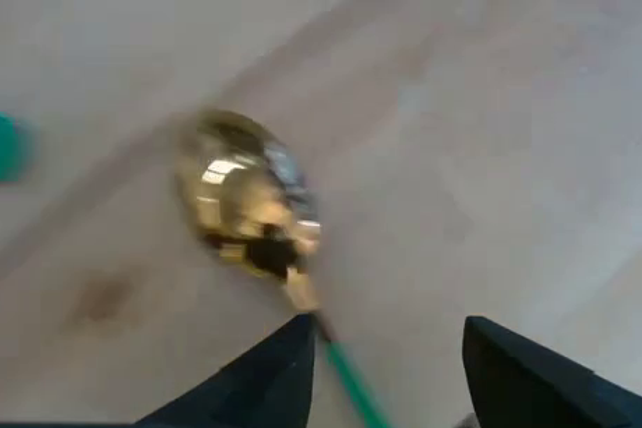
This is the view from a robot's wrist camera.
So that the arms' paths don't cross, which object should the right-hand arm in the image handle, the handle at (359, 398) or the gold spoon at (250, 197)? The handle
If the robot grabbed the gold spoon at (250, 197) when it meant to grab the handle at (359, 398), did it err to the left or right? Left
Suppose the picture is drawn on a screen starting at its top row. Which shows up first, the gold spoon at (250, 197) or the handle at (359, 398)? The gold spoon
